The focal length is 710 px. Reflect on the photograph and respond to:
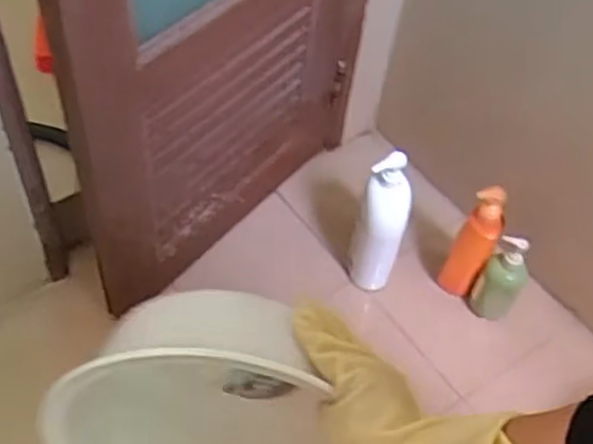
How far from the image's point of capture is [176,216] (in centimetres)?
124.5

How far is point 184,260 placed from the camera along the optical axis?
1.30 meters

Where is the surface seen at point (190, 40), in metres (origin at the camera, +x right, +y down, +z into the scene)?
(-0.147, -0.248, 0.979)

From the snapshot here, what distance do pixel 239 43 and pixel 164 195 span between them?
27.7 centimetres

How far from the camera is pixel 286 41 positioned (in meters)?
1.25

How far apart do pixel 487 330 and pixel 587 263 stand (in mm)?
237

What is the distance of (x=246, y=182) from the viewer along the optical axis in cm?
135.8

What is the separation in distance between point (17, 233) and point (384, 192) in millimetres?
637

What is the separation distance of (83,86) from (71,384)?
0.48 meters

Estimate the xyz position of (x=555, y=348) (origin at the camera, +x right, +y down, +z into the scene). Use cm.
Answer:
(47.1, 23.2, 129.8)

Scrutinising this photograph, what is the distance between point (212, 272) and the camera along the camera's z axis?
4.294ft

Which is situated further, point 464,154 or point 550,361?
point 464,154

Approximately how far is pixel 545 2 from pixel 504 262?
495 mm

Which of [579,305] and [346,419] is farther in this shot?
[579,305]

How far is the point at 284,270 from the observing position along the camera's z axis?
4.419ft

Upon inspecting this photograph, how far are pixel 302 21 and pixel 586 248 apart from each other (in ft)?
2.20

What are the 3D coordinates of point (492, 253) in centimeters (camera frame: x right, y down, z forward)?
(35.7, 5.8, 130.8)

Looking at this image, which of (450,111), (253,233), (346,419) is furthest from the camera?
(450,111)

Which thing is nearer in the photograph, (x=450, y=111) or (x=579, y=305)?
(x=579, y=305)

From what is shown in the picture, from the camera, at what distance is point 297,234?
142.6 cm

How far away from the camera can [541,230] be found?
134.9cm

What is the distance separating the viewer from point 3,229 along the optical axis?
1173 mm

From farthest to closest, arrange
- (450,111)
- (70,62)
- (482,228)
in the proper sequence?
(450,111) > (482,228) > (70,62)
